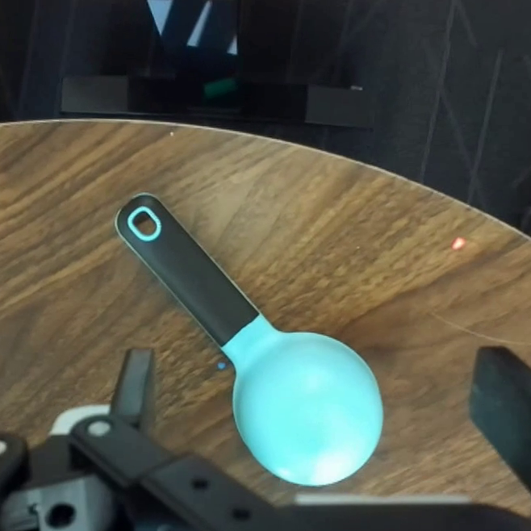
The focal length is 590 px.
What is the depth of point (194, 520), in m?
0.083
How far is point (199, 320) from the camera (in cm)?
25.5
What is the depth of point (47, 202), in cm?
26.6
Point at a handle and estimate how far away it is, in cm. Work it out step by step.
Pixel: (210, 295)
Edges: (126, 204), (240, 329)
Apparent size = sqrt((240 - 126)**2 + (329 - 204)**2) = 169 px
True size ~ 7.4 cm
Distance = focal length * true size / apparent size = 590 * 7.4 / 169 = 25.8 cm
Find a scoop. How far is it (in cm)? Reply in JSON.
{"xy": [307, 394], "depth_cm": 22.7}
